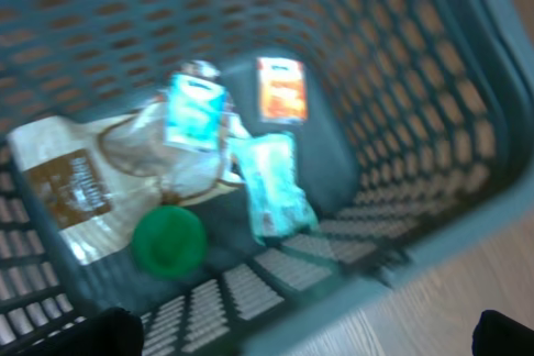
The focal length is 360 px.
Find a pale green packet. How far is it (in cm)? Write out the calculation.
Location: (282, 213)
Edge pixels: (264, 136), (287, 236)
Size in pixels = √((287 − 264)² + (236 − 136)²) = 103 px
True size ≈ 11.7 cm
Distance from the camera = focal length × true size ÷ size in pixels = 360 × 11.7 ÷ 103 = 40.9 cm
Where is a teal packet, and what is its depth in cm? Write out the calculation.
Location: (197, 95)
Edge pixels: (189, 147), (199, 78)
Size in pixels = √((199 − 189)² + (147 − 78)²) = 70 px
True size ≈ 7.5 cm
Distance from the camera = focal length × true size ÷ size in pixels = 360 × 7.5 ÷ 70 = 38.6 cm
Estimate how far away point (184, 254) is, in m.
0.325
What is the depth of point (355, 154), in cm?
45.9
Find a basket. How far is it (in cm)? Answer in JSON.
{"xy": [431, 141], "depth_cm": 33.3}
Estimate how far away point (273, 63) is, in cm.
43.6
